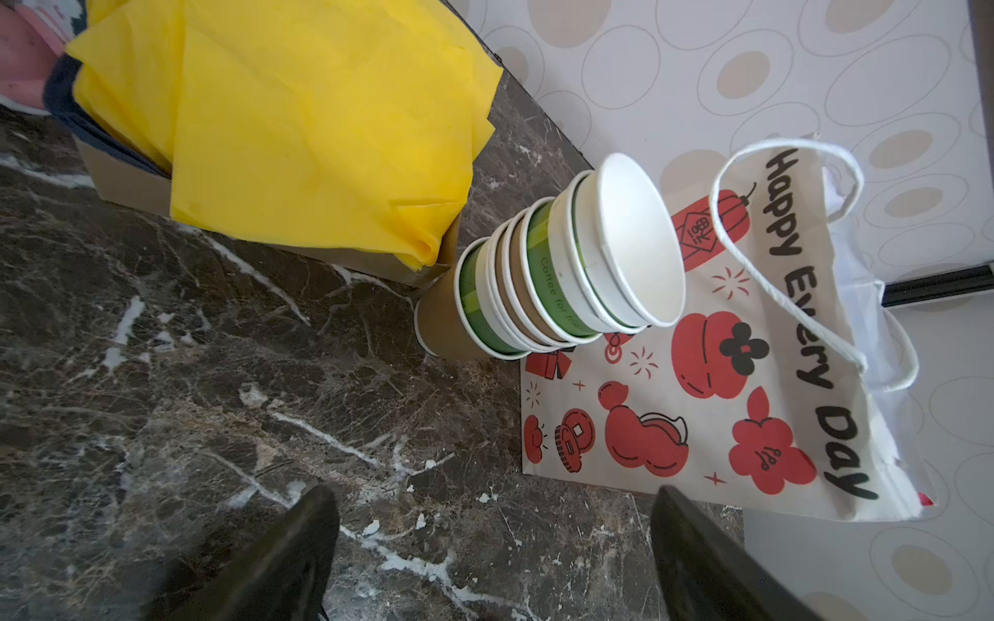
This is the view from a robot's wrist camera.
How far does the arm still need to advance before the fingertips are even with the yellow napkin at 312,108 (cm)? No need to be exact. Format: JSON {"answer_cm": 21}
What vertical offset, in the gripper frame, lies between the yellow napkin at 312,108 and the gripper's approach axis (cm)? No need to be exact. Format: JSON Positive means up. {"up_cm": 10}
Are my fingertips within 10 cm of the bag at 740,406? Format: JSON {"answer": false}
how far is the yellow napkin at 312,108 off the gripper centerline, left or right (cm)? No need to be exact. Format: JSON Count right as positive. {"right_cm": -12}
